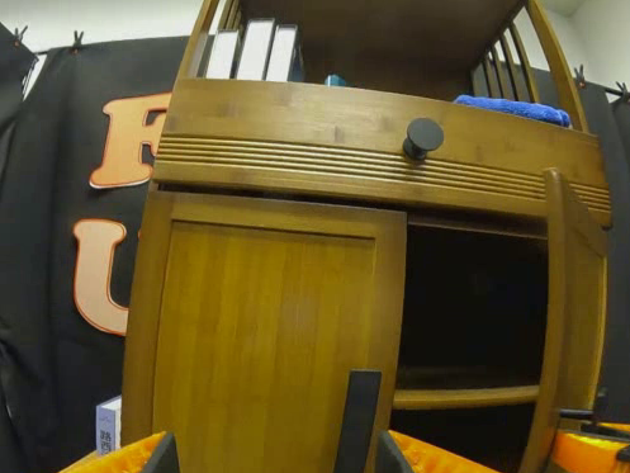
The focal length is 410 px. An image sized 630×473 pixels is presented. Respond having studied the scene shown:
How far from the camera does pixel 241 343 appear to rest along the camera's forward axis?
0.382m

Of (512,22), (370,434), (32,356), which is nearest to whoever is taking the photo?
(370,434)

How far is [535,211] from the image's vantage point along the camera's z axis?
1.366 feet

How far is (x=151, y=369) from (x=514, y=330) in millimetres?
582

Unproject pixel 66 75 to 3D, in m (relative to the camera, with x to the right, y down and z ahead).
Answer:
(-0.763, -0.579, 1.002)

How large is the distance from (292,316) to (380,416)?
0.148m

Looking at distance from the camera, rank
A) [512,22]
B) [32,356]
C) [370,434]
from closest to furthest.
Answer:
[370,434]
[512,22]
[32,356]

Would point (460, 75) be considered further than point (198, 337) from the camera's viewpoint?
Yes

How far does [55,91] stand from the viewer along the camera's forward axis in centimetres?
97.6

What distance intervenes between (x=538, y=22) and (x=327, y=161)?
559 mm

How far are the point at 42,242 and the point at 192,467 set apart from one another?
86.9 cm

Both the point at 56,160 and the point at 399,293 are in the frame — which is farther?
the point at 56,160

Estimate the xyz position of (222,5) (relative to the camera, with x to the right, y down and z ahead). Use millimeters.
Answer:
(-171, -518, 665)

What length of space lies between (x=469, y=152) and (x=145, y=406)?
1.538ft

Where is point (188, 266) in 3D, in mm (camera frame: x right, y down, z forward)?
(-126, 35, 390)

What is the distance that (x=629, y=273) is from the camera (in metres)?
0.884

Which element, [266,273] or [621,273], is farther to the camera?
[621,273]

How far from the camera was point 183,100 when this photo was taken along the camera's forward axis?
43.2 cm

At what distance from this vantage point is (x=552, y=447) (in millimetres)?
209

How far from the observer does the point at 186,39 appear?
1.030 m

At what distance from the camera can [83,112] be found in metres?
0.976

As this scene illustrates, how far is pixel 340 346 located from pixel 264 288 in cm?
10.1

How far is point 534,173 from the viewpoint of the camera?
0.428m
